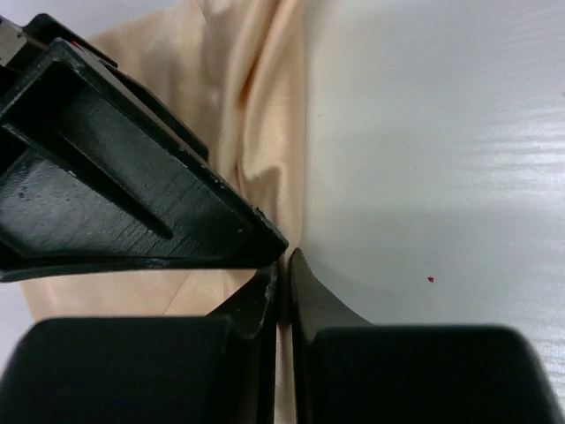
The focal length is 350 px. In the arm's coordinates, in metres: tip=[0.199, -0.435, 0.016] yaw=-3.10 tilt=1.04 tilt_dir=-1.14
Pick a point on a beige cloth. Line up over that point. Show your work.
Beige cloth: pixel (222, 61)
Going straight down, the gripper lands at: (283, 256)
Gap right in the image ≈ -0.027 m
Gap up in the image ≈ 0.089 m
Image right, in the arm's axes = (cos(yaw), sin(yaw)) = (cos(-3.10), sin(-3.10)) = (-0.999, -0.042)
Image up, in the arm's axes = (-sin(yaw), cos(yaw)) = (0.042, -0.999)
Move = gap right × image right + gap up × image up = -0.027 × (-0.999, -0.042) + 0.089 × (0.042, -0.999) = (0.031, -0.088) m
Goal = tip + move = (0.199, -0.435) + (0.031, -0.088) = (0.230, -0.523) m
Distance to move = √(0.031² + (-0.088)²) = 0.093 m
Lined up before the move (within 0.02 m)? 0.093 ≥ 0.02, so no
